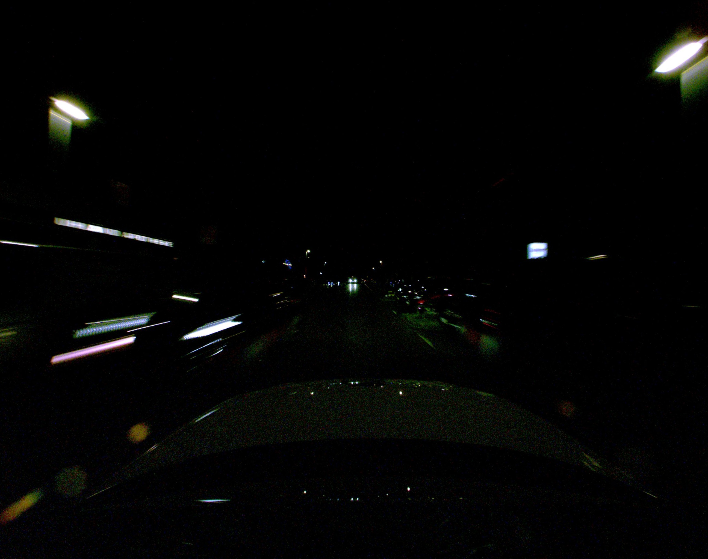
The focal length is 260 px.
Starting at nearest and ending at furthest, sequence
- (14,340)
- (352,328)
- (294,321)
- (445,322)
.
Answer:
(14,340) → (294,321) → (445,322) → (352,328)

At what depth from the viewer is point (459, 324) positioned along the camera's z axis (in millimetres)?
5182

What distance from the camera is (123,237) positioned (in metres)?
13.4

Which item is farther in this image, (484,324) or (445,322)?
(445,322)

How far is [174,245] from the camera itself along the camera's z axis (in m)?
17.2

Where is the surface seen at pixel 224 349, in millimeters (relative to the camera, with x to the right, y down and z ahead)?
(-1799, 950, 3553)

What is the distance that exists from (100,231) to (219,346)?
13.6 m

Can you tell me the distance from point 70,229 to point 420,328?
1466 centimetres

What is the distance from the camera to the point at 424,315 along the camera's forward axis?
32.3 ft

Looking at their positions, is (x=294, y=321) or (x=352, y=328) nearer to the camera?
(x=294, y=321)

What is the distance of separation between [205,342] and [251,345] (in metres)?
0.59

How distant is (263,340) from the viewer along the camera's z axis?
4131mm

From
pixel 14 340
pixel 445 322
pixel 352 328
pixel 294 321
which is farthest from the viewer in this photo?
pixel 352 328

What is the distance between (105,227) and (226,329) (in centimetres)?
1393

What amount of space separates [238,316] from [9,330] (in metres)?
2.28

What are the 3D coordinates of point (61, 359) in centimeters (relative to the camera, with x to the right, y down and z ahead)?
(-381, 104, 340)

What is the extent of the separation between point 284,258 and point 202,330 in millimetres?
31520

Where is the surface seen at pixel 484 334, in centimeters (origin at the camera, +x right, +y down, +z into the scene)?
(176, 79, 373)

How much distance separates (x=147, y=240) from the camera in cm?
1501

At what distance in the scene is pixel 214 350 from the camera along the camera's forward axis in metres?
3.40

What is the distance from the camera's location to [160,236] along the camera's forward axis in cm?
1588

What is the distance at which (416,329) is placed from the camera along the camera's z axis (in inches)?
313
